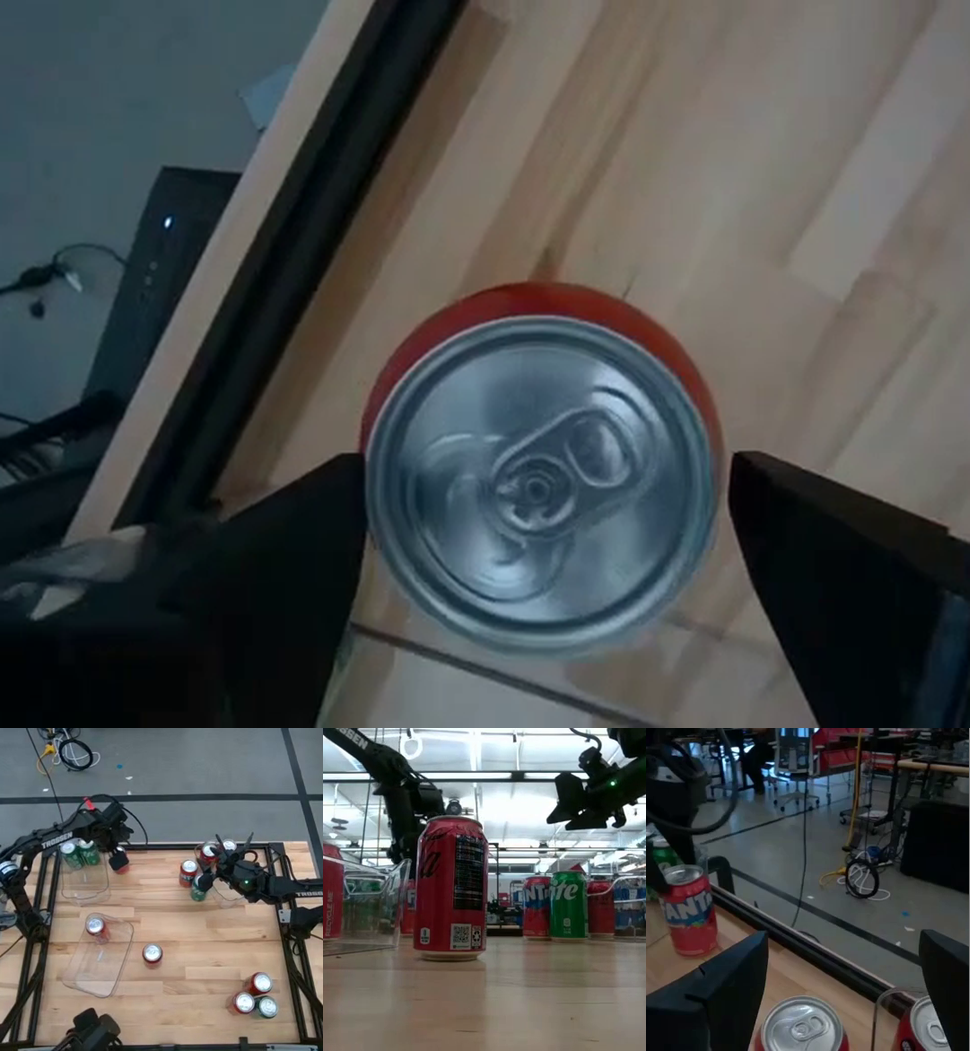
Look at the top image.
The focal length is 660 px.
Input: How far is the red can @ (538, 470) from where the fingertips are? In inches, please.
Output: 0.4 in.
